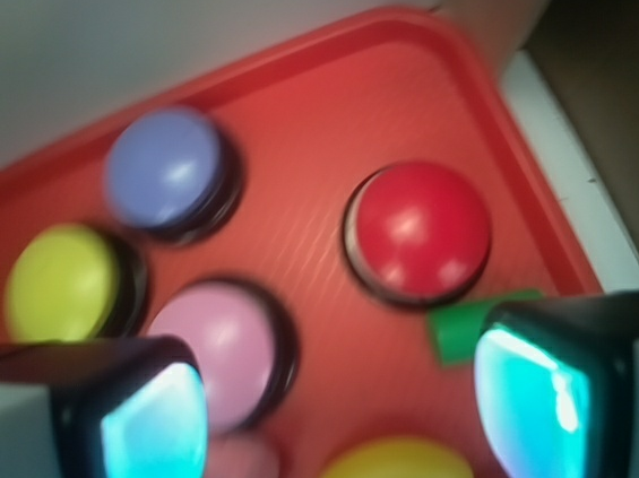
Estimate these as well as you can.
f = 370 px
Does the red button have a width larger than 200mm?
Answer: nope
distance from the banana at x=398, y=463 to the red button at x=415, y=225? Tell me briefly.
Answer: The banana at x=398, y=463 and the red button at x=415, y=225 are 123mm apart.
